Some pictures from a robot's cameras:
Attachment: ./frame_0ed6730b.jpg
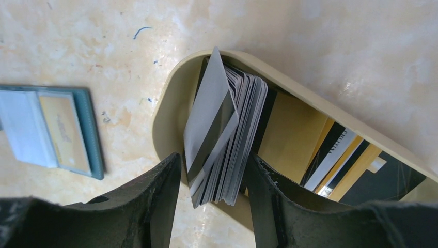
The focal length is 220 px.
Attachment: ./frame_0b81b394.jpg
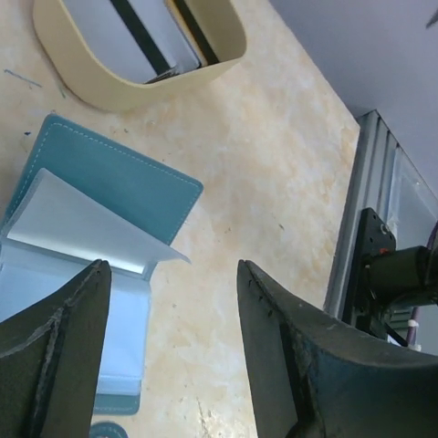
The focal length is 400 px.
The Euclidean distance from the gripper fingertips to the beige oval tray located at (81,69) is 6.5 inches.
